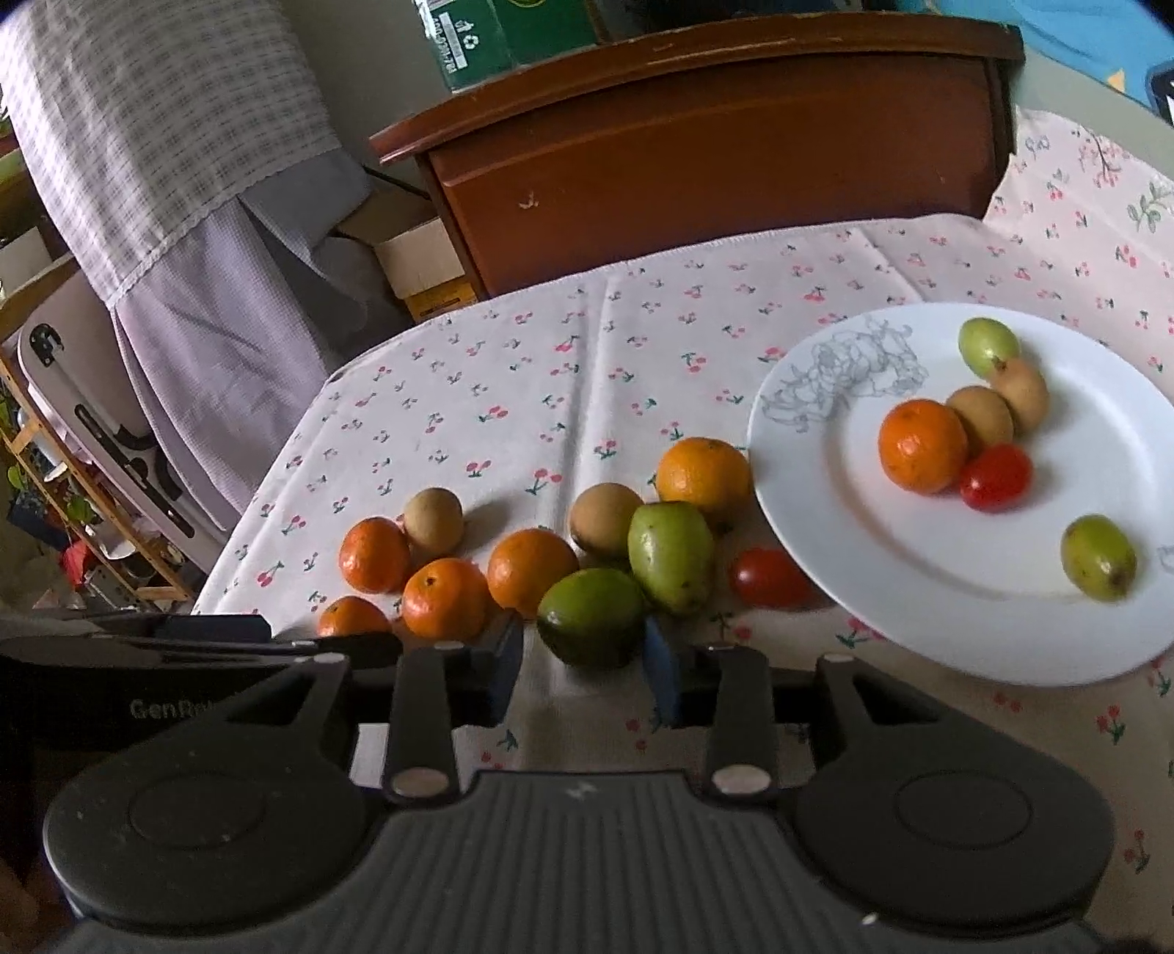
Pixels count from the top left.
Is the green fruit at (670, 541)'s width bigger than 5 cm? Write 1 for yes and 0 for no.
0
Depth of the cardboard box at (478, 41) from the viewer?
27.2 cm
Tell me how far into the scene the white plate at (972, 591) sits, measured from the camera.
13.3 cm
